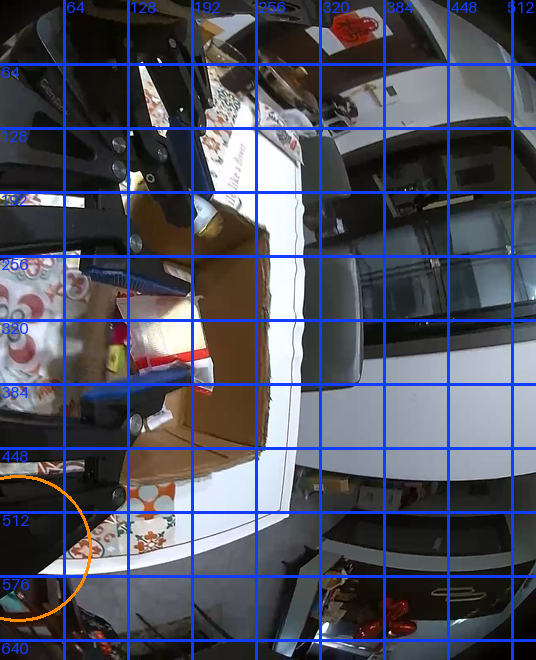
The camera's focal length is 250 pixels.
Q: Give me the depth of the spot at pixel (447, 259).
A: 41.7 in.
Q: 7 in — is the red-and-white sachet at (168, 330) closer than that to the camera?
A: Yes.
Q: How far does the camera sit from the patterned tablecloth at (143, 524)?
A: 10.1 in.
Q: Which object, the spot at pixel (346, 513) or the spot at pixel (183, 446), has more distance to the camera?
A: The spot at pixel (346, 513).
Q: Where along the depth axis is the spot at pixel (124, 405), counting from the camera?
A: 2.9 in.
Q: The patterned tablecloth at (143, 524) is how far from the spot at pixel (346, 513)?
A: 125.8 in.
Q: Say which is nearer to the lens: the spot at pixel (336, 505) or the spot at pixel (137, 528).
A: The spot at pixel (137, 528).
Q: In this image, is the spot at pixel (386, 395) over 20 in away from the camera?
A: Yes.
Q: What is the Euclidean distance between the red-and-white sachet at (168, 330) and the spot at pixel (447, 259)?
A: 59.8 in.
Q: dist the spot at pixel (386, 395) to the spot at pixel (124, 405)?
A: 49.6 in.
